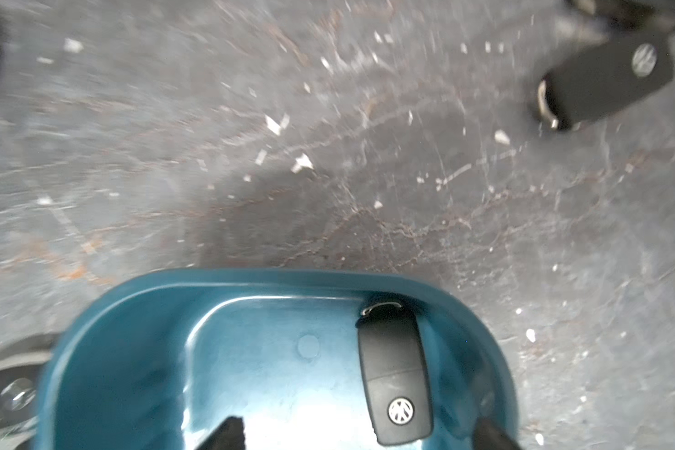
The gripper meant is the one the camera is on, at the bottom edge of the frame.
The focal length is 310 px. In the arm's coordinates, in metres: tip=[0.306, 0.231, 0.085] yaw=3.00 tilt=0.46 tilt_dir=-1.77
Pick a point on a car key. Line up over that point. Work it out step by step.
Car key: pixel (395, 379)
Going straight down, the gripper lands at: (362, 365)
Offset right in the picture ≈ 0.016 m
Offset up in the picture ≈ -0.007 m
Picture right, in the arm's axes = (cos(yaw), sin(yaw)) = (cos(3.00), sin(3.00)) = (-0.990, 0.141)
Picture up, in the arm's axes = (-sin(yaw), cos(yaw)) = (-0.141, -0.990)
Move = offset right * picture right + offset up * picture up = 0.016 * (-0.990, 0.141) + (-0.007) * (-0.141, -0.990) = (-0.015, 0.009) m
Goal = tip + move = (0.306, 0.231) + (-0.015, 0.009) = (0.291, 0.240) m
Length of the move = sqrt((-0.015)^2 + 0.009^2) = 0.017 m
Lined up to begin with (within 0.02 m)? 0.017 < 0.02, so yes
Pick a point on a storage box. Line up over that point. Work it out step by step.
Storage box: pixel (273, 360)
Going straight down, the gripper lands at: (362, 365)
Offset right in the picture ≈ -0.048 m
Offset up in the picture ≈ -0.003 m
Picture right, in the arm's axes = (cos(yaw), sin(yaw)) = (cos(3.00), sin(3.00)) = (-0.990, 0.141)
Picture up, in the arm's axes = (-sin(yaw), cos(yaw)) = (-0.141, -0.990)
Move = offset right * picture right + offset up * picture up = -0.048 * (-0.990, 0.141) + (-0.003) * (-0.141, -0.990) = (0.048, -0.004) m
Goal = tip + move = (0.306, 0.231) + (0.048, -0.004) = (0.354, 0.227) m
Length of the move = sqrt(0.048^2 + (-0.004)^2) = 0.048 m
Lined up to begin with (within 0.02 m)? 0.048 >= 0.02, so no
